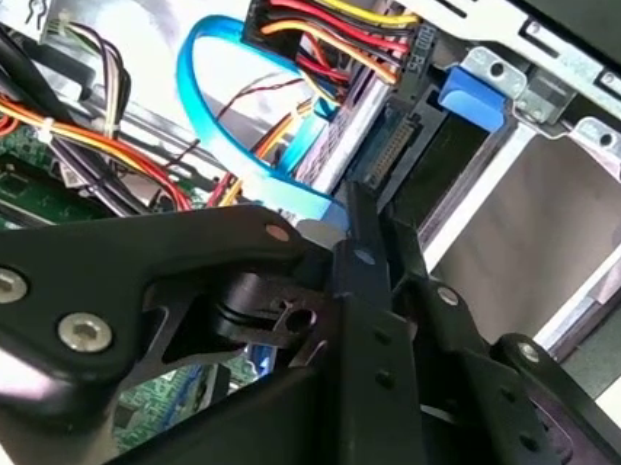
Operator: Distance of the surface at 323,67 from the lens?
Robot: 7.6 inches
Operator: Which of the surface at 447,422 and the surface at 473,275 is at the front, depth-wise?
Robot: The surface at 447,422
Operator: Depth of the surface at 559,294 from the viewer?
Robot: 7.1 inches
